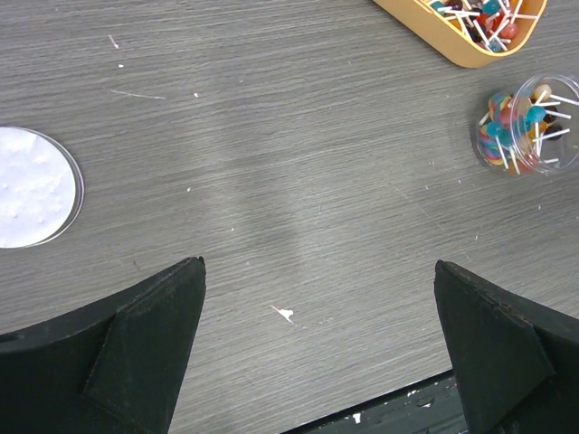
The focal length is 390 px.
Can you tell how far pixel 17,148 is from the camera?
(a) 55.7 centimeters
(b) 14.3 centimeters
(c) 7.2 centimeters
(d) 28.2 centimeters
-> (d)
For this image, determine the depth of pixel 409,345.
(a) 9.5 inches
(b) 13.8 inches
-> (b)
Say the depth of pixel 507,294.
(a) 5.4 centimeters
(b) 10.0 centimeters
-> (b)
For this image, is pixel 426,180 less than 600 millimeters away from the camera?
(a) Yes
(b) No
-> (a)
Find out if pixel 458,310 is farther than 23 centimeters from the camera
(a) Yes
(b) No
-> (b)
